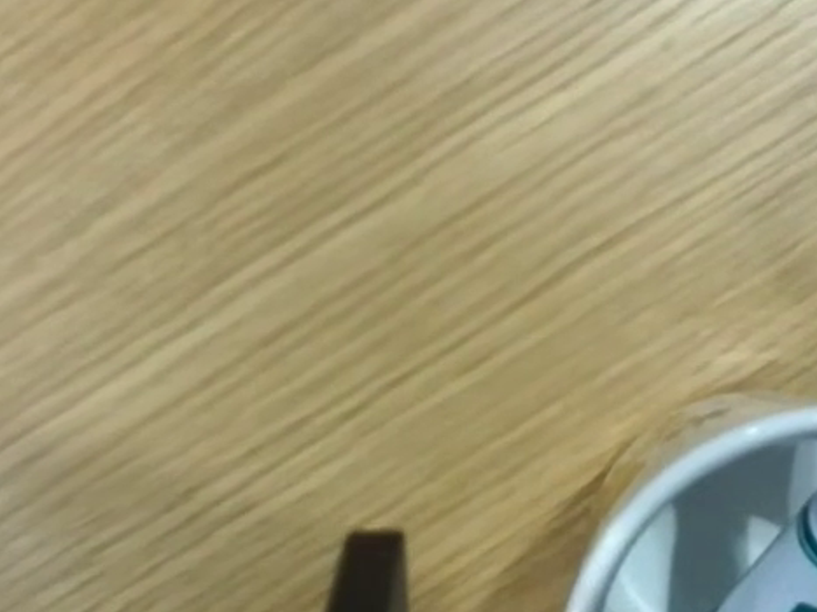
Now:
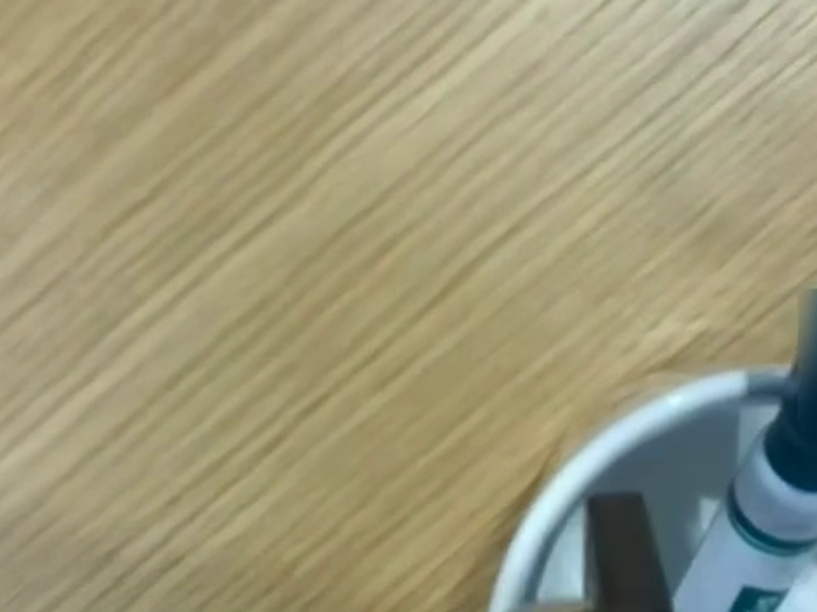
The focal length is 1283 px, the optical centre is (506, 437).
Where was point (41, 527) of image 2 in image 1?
[124, 459]
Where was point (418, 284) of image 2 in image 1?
[514, 280]
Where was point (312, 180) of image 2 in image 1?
[428, 169]
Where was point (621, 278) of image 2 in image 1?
[704, 301]
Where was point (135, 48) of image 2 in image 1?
[281, 22]
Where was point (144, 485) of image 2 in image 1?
[228, 433]
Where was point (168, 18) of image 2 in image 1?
out of view
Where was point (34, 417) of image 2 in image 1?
[133, 354]
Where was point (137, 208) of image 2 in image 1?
[260, 173]
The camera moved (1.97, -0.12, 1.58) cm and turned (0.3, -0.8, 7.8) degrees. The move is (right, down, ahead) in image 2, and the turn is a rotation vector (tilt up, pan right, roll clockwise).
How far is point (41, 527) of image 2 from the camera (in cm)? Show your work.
Match in image 1: (124, 459)
Lens distortion: small
With the camera's turn undone = (124, 459) rotated by (-0.3, 0.8, -7.8) degrees = (150, 516)
Shift in x = 150 - 41 = 109 px
Pixels from centre = 150 - 506 = -356 px
Depth = (focal length × move right - pixels from centre × move ahead) / shift = (1283 × 1.97 - (-356) × 1.58) / 109 = (2527.51 - (-562.48)) / 109 = 3089.99 / 109 = 28.3 cm
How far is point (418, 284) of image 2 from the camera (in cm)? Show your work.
Match in image 1: (514, 280)
Lens distortion: small
With the camera's turn undone = (514, 280) rotated by (-0.3, 0.8, -7.8) degrees = (511, 286)
Shift in x = 511 - 418 = 93 px
Pixels from centre = 511 - 506 = 5 px
Depth = (focal length × move right - pixels from centre × move ahead) / shift = (1283 × 1.97 - 5 × 1.58) / 93 = (2527.51 - 7.9) / 93 = 2519.61 / 93 = 27.1 cm
